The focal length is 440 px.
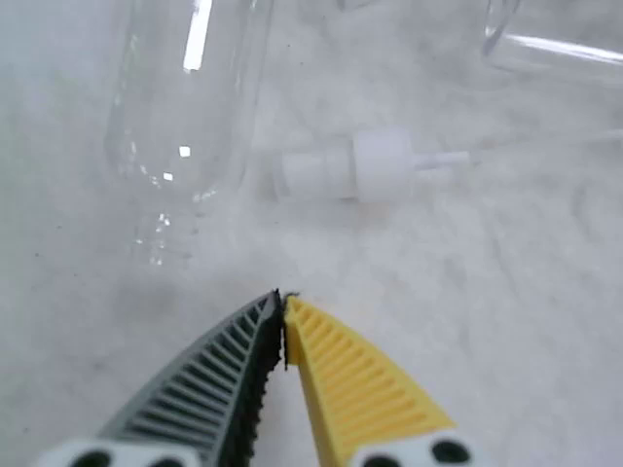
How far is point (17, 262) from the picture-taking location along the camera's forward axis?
160 mm

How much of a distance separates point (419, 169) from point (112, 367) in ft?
0.415

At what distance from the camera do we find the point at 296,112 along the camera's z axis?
0.525 feet

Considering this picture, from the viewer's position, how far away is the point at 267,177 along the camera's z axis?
158 millimetres

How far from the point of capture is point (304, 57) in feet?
0.535

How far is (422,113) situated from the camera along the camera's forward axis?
155 millimetres

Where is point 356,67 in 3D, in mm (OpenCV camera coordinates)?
(16, -60, 160)

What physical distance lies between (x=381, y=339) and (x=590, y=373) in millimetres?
64

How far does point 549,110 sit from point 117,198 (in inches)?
6.13

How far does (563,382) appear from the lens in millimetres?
136

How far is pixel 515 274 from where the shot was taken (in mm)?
143

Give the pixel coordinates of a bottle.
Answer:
(186, 108)

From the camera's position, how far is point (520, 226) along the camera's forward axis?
145 mm

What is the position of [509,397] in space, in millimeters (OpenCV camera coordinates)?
(61, 51, 137)

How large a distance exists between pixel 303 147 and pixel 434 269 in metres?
0.063
